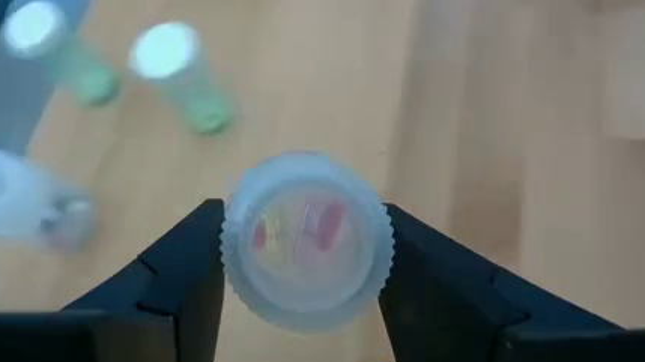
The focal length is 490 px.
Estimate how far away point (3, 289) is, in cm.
24.2
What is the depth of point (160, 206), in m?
0.24
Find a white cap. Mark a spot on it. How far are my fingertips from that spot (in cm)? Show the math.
Where the fingertips would meet: at (306, 227), depth ≈ 11.0 cm
White cap: at (35, 27), depth ≈ 22.1 cm
Forward = object depth - fingertip depth = 22.1 - 11.0 = 11.1 cm
Right of the fingertips ≈ -11.4 cm
Down from the fingertips ≈ -7.2 cm
Distance = √(forward² + right² + down²) = √(11.1² + (-11.4)² + (-7.2)²) = 17.5 cm
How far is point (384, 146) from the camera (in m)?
0.23
